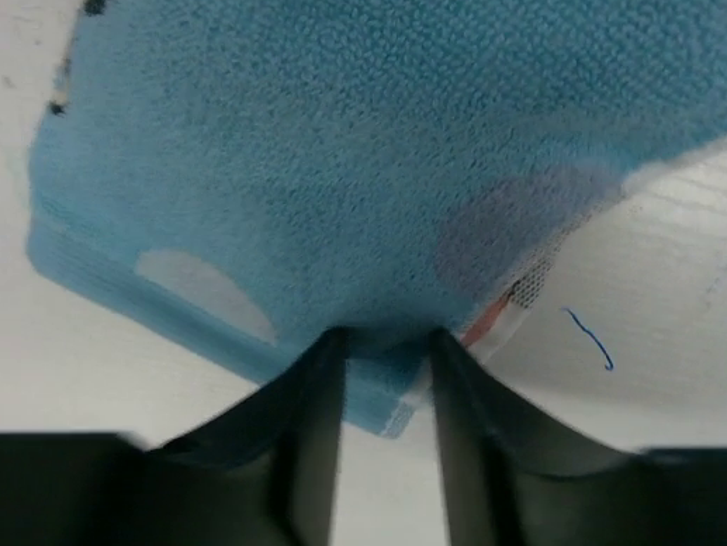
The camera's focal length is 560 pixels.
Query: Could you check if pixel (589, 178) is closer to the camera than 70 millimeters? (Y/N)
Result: N
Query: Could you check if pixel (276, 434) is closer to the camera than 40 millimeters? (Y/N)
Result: N
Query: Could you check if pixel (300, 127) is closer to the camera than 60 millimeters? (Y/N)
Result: N
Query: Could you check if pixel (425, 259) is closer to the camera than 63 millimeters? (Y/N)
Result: N
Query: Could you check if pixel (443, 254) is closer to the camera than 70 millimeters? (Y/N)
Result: N
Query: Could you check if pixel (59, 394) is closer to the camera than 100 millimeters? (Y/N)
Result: N
